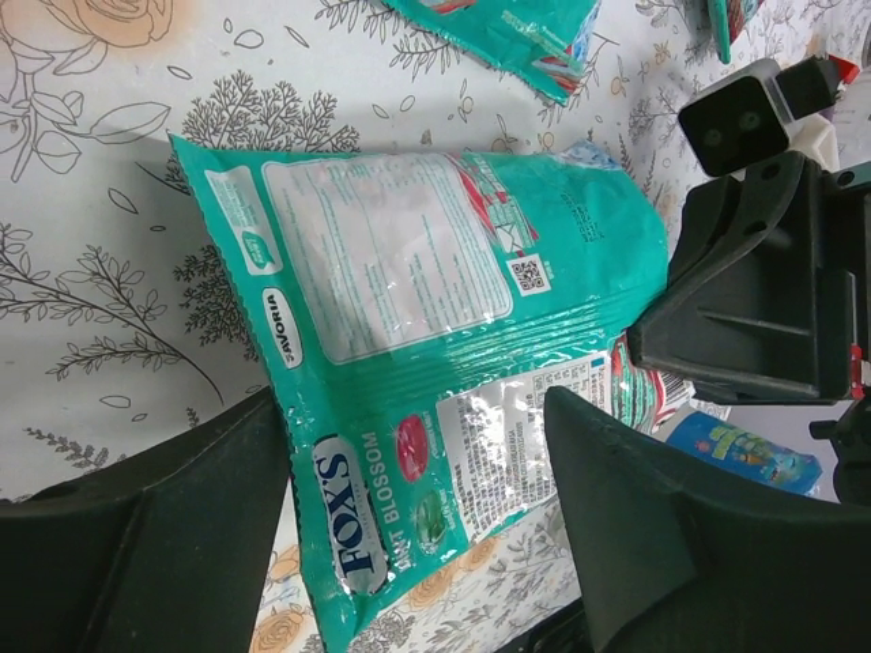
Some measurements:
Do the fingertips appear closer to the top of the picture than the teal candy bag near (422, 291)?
No
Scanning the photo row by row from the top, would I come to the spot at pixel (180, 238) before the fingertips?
Yes
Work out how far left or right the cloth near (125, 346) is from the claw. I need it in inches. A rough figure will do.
Left by 3 in
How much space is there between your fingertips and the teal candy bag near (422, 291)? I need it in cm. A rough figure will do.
Approximately 3 cm
